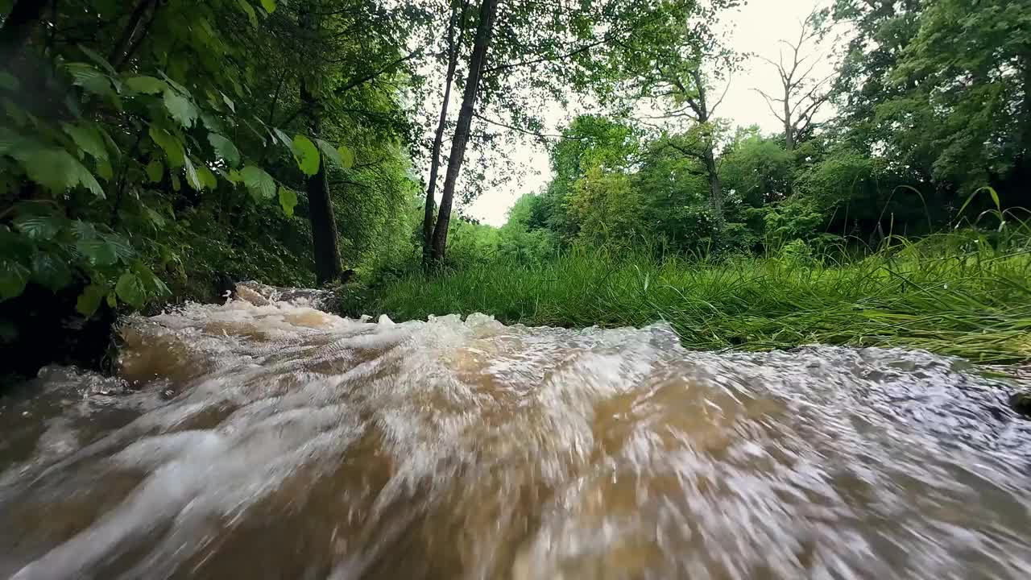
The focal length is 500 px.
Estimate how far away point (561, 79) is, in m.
3.646
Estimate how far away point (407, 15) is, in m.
3.006
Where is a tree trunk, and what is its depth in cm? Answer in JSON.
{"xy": [320, 193], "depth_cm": 367.6}
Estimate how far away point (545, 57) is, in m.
3.462
